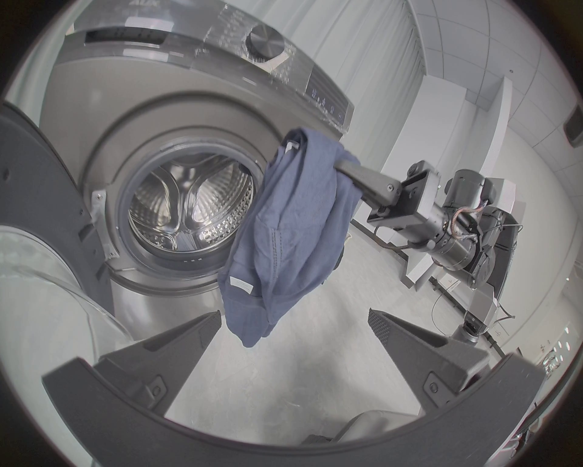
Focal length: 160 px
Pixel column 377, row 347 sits 28.2 in from the camera.
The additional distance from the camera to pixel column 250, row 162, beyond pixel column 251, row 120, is 1.9 in.
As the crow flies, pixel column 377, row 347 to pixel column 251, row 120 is 44.6 in.
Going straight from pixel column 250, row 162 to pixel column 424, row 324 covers 71.5 in.
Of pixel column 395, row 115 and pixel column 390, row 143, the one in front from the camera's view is pixel column 395, row 115.
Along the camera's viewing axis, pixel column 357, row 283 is 46.9 in out.
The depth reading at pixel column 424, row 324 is 41.7 in.
